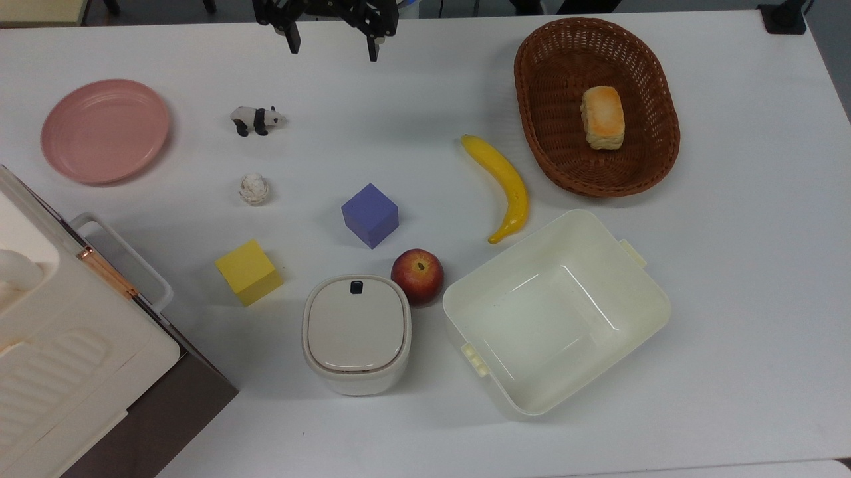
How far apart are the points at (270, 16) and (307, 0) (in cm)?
6.7
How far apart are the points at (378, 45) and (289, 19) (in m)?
0.098
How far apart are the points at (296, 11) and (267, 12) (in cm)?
3.8
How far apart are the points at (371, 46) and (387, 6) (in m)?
0.062
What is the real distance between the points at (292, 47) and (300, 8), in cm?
7.0
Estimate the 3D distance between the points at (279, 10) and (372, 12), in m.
0.102
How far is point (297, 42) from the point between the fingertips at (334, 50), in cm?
4.3
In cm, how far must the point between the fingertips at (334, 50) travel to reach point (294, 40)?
4.6
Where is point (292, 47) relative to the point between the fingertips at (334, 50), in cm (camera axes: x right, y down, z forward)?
-4.6, 0.0, -1.0
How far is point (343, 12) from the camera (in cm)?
60.4
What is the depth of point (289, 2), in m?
0.624
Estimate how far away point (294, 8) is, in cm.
60.8
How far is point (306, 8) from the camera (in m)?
0.602
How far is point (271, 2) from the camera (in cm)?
63.9
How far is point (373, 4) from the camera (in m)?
0.594
